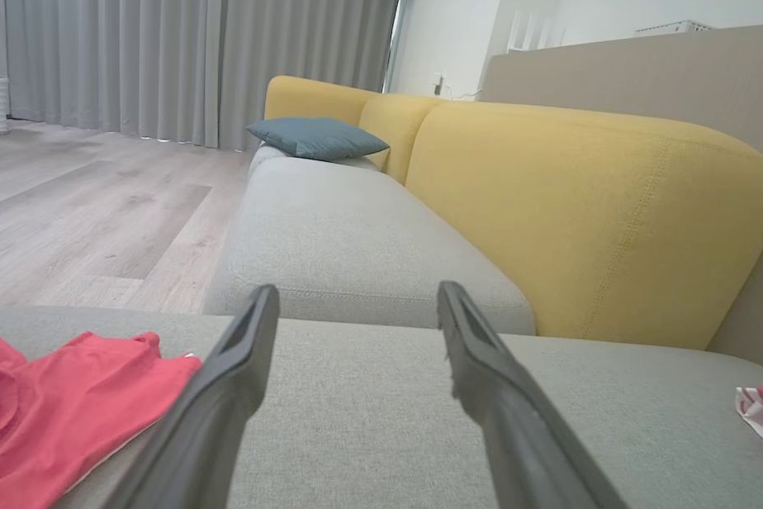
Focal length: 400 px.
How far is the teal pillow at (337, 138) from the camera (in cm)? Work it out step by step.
True size: about 55.4 cm
Edge pixels: (258, 137), (382, 140)
Apparent size = sqrt((382 - 258)^2 + (140 - 137)^2) = 124 px
Distance = focal length * true size / apparent size = 400 * 55.4 / 124 = 178.7 cm
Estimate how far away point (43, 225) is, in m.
1.43
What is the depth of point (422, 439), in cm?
30.6
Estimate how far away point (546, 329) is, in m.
0.75
